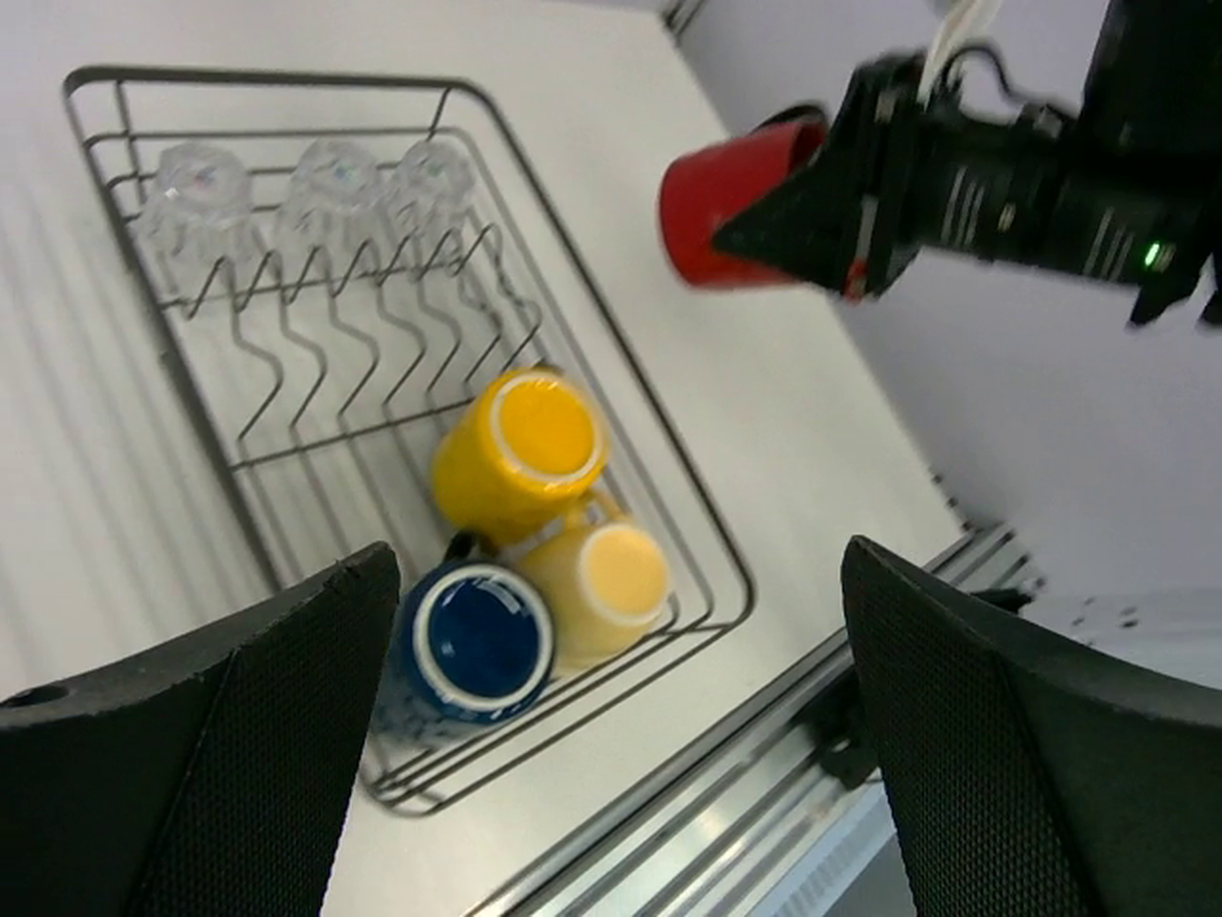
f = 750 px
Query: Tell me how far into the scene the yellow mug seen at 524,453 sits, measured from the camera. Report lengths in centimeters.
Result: 41.5 cm
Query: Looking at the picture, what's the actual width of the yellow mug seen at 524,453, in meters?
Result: 0.078 m
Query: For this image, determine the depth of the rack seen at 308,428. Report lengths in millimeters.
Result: 468 mm
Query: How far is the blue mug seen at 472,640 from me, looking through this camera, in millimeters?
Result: 359 mm
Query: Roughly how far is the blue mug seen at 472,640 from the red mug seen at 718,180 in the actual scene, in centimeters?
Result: 28.4 cm
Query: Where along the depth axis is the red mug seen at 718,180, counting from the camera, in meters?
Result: 0.423 m
